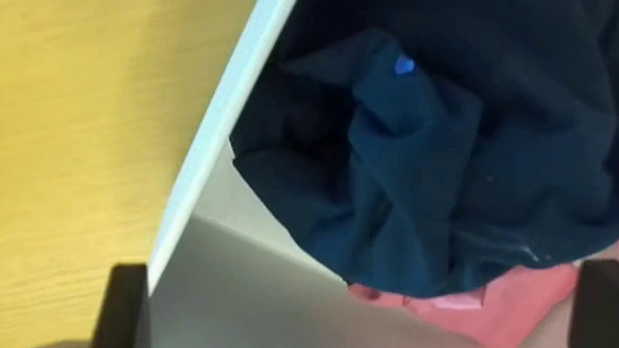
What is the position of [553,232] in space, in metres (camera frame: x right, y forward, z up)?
(0.107, 0.360, -0.026)

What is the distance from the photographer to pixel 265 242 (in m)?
0.527

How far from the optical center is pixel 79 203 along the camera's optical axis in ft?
1.684

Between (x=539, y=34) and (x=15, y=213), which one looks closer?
(x=539, y=34)

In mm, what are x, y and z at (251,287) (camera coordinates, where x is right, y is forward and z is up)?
(-37, 491, -72)

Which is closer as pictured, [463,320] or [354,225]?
[354,225]

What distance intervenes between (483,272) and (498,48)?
0.380ft

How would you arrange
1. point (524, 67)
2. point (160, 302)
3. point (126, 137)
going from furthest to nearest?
point (126, 137)
point (160, 302)
point (524, 67)

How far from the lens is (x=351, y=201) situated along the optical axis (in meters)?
0.375

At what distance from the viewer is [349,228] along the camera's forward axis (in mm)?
376

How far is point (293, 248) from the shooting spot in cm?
52.6

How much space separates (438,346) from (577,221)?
0.603 feet

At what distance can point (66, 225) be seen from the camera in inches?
20.49

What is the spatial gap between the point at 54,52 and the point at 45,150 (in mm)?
68

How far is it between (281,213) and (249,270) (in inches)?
5.09

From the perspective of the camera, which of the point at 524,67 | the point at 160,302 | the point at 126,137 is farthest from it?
the point at 126,137

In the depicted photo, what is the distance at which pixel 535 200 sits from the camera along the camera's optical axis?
355 mm

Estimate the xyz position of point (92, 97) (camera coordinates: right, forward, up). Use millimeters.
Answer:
(-136, 481, 48)

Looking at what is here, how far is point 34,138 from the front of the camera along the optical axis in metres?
0.492

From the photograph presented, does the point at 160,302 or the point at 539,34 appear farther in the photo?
the point at 160,302

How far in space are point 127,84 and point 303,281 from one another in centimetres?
17.1

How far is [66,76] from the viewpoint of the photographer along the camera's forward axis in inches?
18.70
